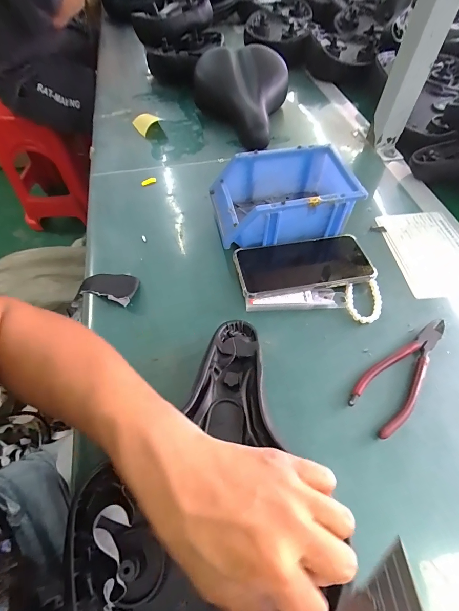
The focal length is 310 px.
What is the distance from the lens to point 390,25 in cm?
73.4

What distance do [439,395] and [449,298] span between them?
138 mm

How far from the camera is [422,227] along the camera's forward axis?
459 mm

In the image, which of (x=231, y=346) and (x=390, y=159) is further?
(x=390, y=159)

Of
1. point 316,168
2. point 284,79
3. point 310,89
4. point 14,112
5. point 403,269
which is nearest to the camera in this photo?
point 403,269

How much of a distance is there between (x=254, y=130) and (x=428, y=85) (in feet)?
1.267

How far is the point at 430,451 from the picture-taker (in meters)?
0.292

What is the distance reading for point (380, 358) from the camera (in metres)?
0.339

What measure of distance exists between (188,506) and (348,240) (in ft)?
1.254

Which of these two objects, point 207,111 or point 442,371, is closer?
point 442,371

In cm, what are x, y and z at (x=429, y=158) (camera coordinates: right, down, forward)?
(32.3, -23.8, 50.7)

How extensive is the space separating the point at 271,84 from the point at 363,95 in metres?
0.300

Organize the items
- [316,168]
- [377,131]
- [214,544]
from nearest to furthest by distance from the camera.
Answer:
[214,544], [316,168], [377,131]

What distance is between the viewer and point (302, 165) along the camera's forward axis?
0.457 m

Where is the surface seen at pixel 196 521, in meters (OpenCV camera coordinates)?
(-0.017, 0.108, 0.157)

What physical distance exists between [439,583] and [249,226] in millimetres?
370

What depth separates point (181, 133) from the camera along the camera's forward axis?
2.090 ft

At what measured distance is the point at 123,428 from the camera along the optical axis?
18.8 centimetres

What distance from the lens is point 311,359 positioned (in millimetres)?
341

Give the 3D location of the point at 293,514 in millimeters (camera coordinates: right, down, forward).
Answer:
(33, 108, 162)

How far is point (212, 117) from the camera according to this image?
25.10 inches

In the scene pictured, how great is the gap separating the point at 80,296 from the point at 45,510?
0.812 ft
